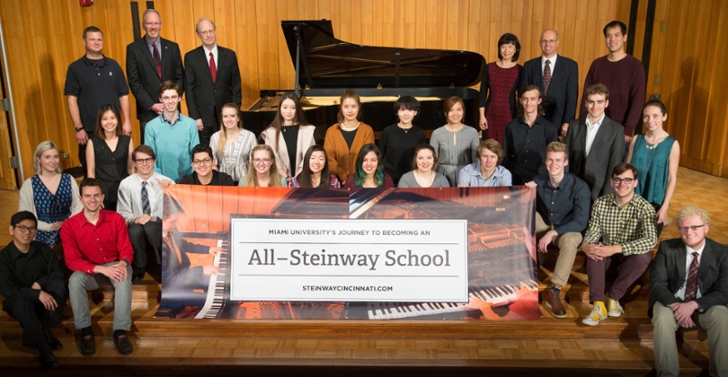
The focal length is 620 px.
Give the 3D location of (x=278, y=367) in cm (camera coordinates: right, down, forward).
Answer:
(-50, 104, 362)

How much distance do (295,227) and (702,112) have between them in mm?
5266

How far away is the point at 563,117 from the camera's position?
500cm

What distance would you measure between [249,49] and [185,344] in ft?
16.0

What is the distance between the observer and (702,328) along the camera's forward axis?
11.8 feet

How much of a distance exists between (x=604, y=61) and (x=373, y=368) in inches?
123

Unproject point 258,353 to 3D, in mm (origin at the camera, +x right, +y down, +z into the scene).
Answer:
(-634, 996, 3734)

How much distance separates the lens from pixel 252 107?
5762mm

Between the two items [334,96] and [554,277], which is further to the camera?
[334,96]

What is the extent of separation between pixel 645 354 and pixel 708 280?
572 mm

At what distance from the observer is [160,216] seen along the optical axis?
14.0 feet

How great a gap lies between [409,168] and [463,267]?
46.0 inches

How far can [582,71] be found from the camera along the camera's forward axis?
307 inches

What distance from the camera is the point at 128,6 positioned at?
24.3 feet

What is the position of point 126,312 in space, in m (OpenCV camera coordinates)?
(-1.46, 0.76, 3.81)

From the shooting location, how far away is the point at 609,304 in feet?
13.0

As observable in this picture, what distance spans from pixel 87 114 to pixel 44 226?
4.22 ft

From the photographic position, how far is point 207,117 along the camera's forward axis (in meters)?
5.41

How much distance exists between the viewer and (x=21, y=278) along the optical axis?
379cm
